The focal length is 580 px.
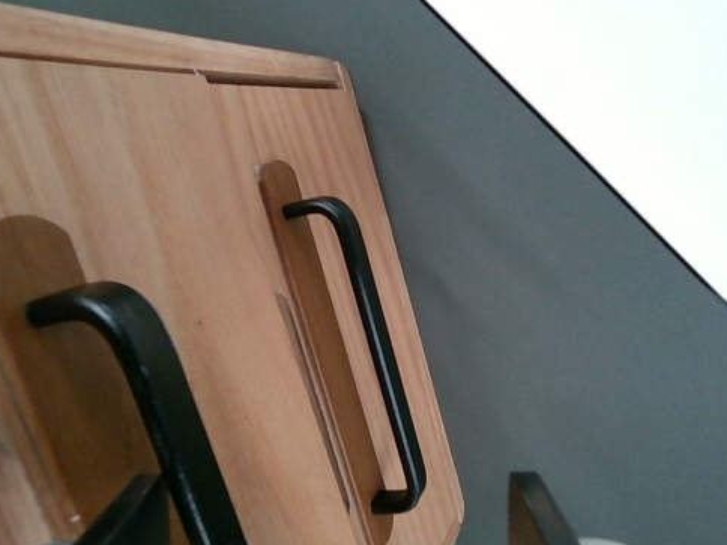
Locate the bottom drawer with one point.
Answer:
[319, 194]

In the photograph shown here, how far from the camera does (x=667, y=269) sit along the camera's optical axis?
1.125 ft

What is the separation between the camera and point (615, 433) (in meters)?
0.381

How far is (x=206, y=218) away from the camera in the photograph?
0.727 feet

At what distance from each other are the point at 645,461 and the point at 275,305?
28.0 cm

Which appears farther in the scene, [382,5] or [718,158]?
[382,5]

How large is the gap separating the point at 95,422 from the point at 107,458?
0.011 m

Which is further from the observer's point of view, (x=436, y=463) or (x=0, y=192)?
(x=436, y=463)

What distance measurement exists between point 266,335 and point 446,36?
0.226 meters

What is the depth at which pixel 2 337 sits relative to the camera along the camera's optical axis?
0.137 m

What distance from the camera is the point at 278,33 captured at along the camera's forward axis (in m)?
0.397

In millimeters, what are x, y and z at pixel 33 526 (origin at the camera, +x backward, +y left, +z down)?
(-138, 80, 61)

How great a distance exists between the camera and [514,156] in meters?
0.360

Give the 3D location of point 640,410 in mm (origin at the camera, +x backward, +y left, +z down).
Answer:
(-370, -180, 90)

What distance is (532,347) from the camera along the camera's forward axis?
1.272 feet

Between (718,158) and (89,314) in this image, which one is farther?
(718,158)

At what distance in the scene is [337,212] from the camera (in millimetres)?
274

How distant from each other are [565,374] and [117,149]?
1.017 feet
